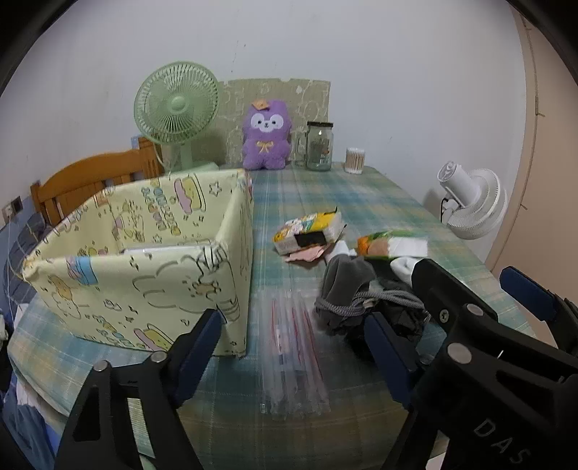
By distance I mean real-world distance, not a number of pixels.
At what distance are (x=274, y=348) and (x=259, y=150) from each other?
0.532 m

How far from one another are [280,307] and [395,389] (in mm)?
143

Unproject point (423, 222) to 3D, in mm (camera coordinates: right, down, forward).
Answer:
(241, -55, 355)

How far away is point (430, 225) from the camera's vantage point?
13.79 inches

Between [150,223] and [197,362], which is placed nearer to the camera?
[197,362]

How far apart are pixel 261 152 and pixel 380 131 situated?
41.4 cm

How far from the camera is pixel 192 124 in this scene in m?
0.428

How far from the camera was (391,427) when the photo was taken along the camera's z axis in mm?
105

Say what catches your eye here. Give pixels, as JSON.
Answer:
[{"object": "clear bag", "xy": [294, 354]}]

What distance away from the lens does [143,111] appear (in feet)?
1.150

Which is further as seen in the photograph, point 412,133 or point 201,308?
point 412,133

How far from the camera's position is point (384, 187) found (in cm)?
50.6

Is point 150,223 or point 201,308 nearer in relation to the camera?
point 201,308

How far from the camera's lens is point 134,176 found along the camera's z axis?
630 millimetres

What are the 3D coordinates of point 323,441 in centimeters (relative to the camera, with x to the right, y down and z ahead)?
(2.0, 12.0, 10.2)

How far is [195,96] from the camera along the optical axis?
15.22 inches

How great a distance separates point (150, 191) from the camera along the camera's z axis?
209mm

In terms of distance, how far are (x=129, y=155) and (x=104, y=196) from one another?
0.567 m
